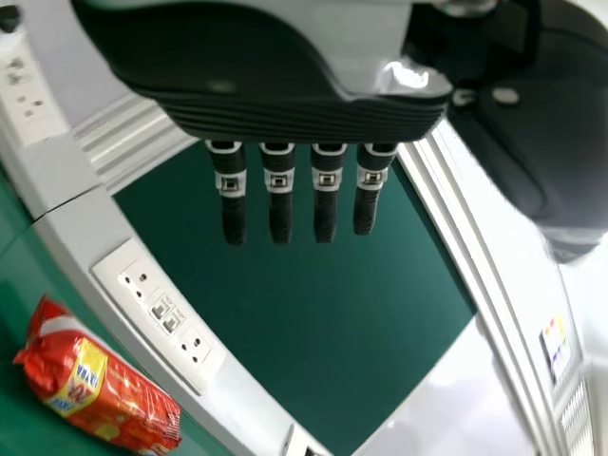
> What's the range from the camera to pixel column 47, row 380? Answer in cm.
15.8
